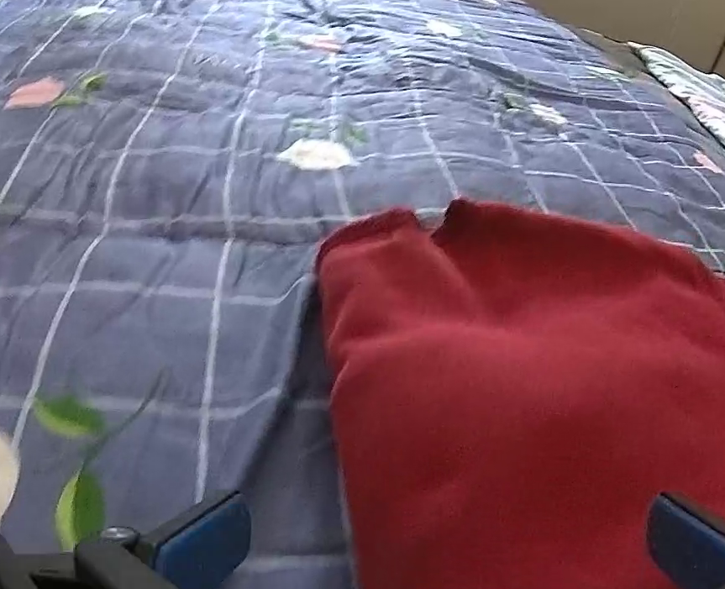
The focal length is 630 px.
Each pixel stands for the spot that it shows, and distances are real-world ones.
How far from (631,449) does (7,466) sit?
206 mm

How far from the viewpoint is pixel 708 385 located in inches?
8.18

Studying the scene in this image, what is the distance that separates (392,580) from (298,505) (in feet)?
0.175

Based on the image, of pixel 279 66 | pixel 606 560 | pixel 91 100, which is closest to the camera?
pixel 606 560

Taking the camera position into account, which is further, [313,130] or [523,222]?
[313,130]

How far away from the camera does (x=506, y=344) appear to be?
217 mm

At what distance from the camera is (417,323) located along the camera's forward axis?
0.223 meters

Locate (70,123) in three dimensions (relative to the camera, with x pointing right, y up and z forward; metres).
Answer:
(-0.194, 0.113, 0.368)

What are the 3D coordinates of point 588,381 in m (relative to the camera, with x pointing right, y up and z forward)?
(0.076, -0.029, 0.198)

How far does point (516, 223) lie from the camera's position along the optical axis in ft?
0.911

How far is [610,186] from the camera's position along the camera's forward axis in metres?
0.440

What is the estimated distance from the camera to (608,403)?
191 mm

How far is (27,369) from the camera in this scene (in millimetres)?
214

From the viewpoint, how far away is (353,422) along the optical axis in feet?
0.648

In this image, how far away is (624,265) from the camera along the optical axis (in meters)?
0.260

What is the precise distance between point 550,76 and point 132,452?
611 millimetres

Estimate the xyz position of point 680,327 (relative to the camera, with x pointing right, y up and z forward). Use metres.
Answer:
(0.131, -0.012, 0.233)

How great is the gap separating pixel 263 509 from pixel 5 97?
365 mm

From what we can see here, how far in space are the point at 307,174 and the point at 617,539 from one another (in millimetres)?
278

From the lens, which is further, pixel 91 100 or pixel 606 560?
pixel 91 100

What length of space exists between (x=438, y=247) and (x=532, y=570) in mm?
156

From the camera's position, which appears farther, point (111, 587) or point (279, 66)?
point (279, 66)

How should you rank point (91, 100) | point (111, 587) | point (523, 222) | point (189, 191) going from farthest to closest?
point (91, 100), point (189, 191), point (523, 222), point (111, 587)
